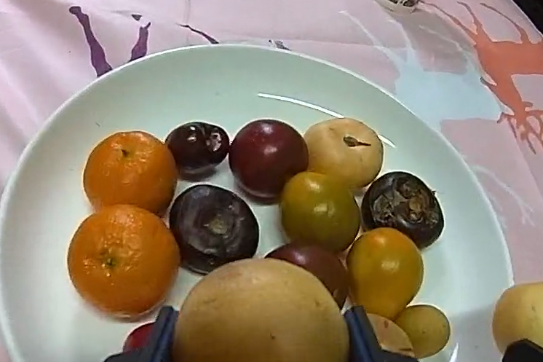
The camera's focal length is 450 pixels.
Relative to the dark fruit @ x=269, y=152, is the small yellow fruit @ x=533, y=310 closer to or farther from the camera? closer
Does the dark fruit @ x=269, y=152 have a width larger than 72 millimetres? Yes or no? no
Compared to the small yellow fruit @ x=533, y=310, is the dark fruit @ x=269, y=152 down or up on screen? up
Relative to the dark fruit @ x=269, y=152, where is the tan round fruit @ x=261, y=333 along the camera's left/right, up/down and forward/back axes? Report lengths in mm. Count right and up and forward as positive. (-4, -54, -117)
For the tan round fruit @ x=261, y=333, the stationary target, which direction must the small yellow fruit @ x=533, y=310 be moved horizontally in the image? left
